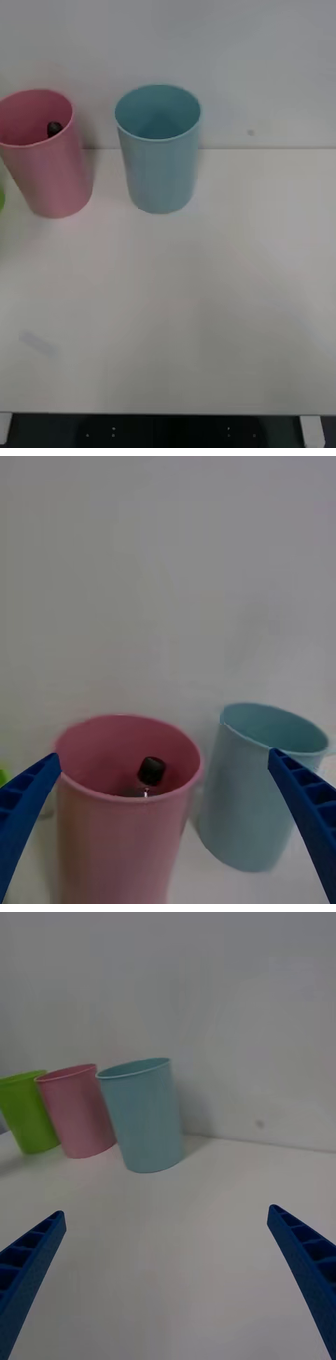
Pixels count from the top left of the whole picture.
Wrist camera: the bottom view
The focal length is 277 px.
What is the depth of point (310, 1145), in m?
0.518
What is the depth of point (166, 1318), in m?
0.304
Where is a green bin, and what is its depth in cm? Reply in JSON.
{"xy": [26, 1111], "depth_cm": 76.0}
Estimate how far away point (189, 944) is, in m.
0.496
